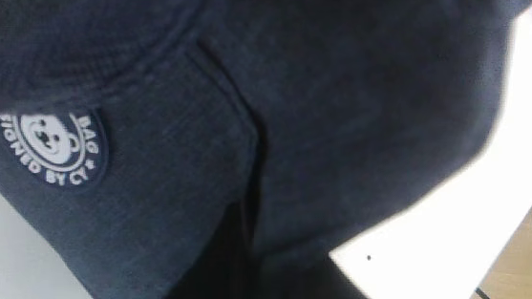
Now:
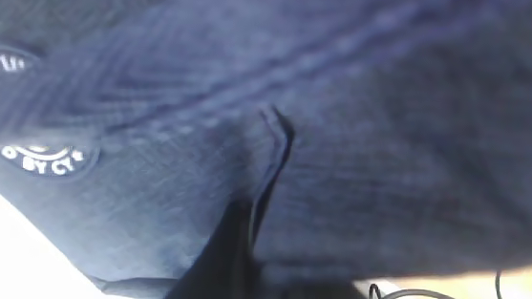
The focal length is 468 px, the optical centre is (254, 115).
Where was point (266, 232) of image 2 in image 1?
on the gripper
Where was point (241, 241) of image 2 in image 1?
on the gripper
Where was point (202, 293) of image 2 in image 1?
on the gripper
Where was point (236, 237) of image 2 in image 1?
on the gripper
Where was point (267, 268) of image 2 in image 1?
on the gripper
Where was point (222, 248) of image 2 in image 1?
on the gripper
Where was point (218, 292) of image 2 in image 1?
on the gripper
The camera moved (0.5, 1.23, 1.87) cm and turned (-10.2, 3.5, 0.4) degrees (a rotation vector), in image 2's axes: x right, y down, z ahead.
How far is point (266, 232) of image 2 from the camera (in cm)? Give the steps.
In image 1: it moves with the camera, so can't triangulate
Estimated depth ≈ 9.7 cm
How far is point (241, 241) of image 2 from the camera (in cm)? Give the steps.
In image 1: it moves with the camera, so can't triangulate
Estimated depth ≈ 9.8 cm
